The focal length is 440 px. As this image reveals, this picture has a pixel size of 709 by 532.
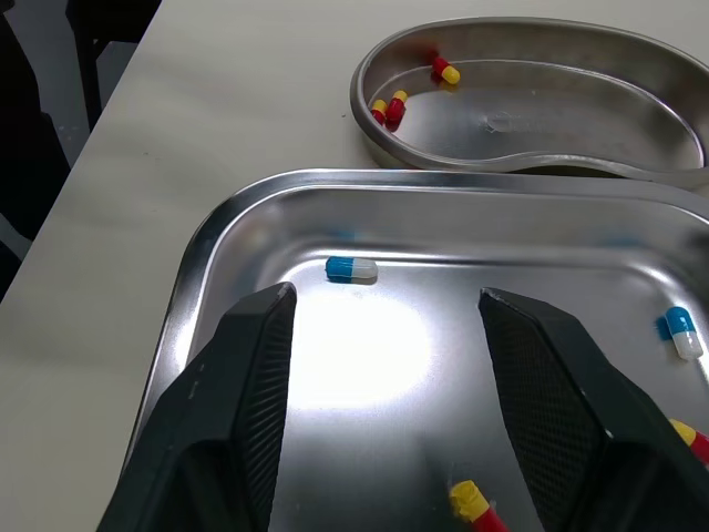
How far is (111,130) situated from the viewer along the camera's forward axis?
23.2 centimetres

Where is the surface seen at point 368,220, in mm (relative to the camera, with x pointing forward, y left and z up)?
(173, -5, 19)

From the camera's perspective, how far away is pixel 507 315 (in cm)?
8.7

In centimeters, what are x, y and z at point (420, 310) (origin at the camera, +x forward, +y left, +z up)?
(17.2, -2.6, -1.7)

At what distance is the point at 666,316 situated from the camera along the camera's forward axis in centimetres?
17.0

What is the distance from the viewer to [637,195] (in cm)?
17.1

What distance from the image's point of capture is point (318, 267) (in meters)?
0.179

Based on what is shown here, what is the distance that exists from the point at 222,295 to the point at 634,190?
167 mm

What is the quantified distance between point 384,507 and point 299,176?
0.122 m

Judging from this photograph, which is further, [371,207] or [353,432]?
[371,207]

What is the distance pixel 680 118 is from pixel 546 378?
228 mm

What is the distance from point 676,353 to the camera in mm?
167

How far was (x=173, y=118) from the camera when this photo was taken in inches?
9.36

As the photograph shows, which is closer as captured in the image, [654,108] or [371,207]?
[371,207]

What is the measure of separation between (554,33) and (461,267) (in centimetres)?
15.4

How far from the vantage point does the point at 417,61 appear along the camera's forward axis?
245 mm

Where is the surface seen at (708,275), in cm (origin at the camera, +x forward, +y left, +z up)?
(16.5, -13.7, -0.3)

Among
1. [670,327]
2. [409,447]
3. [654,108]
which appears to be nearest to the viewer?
[409,447]

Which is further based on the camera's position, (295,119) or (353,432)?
(295,119)

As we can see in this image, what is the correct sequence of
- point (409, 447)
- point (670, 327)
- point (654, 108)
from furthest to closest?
point (654, 108) > point (670, 327) > point (409, 447)

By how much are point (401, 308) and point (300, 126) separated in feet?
0.401

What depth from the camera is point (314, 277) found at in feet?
0.581

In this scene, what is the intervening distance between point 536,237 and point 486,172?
0.113 ft
